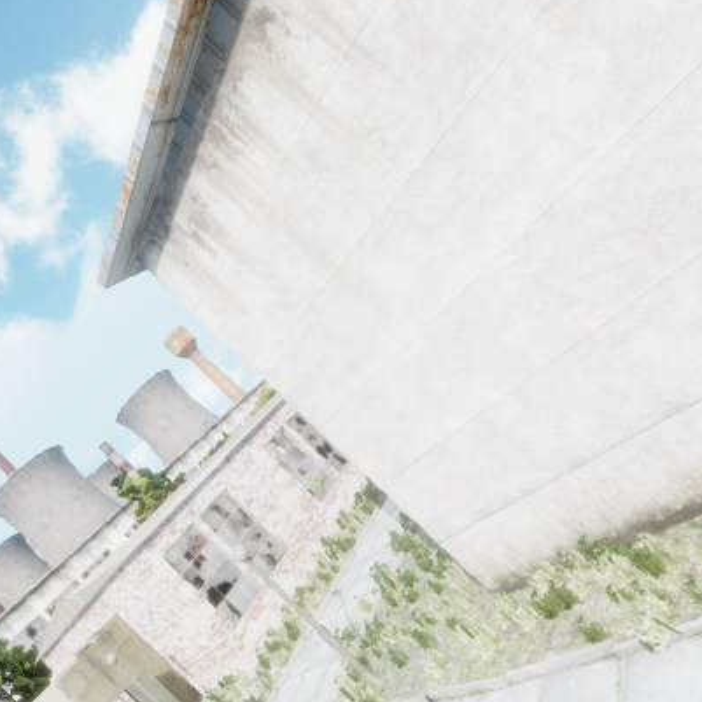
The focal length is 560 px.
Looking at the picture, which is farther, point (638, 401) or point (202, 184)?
point (202, 184)

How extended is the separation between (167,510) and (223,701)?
6808mm

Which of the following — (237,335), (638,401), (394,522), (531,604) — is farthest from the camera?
(394,522)

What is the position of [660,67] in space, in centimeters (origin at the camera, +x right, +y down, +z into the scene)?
(266, -244, 581)

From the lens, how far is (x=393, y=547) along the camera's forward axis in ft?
45.0

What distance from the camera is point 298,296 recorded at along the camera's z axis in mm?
8089

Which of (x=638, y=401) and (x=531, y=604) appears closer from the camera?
(x=638, y=401)

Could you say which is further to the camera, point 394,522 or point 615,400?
point 394,522

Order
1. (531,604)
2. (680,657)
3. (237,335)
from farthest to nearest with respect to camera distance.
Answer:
(237,335), (531,604), (680,657)

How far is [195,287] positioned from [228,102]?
266cm

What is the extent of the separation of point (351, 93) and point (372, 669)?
944 centimetres

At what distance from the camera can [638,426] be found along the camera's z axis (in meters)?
7.11

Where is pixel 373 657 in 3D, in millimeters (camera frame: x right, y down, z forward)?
(421, 5971, 10389)

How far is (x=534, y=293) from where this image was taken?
6940mm

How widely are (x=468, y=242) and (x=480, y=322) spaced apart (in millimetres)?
992

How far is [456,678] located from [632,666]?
285cm

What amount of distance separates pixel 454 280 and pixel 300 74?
2.99 m

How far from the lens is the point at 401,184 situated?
22.9ft

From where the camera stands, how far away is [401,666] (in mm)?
9318

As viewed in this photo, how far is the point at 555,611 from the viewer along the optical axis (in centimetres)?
757

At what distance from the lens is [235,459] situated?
1989 centimetres

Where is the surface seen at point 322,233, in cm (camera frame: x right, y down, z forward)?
(-43, -148, 758)

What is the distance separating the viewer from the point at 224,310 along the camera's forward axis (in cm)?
866
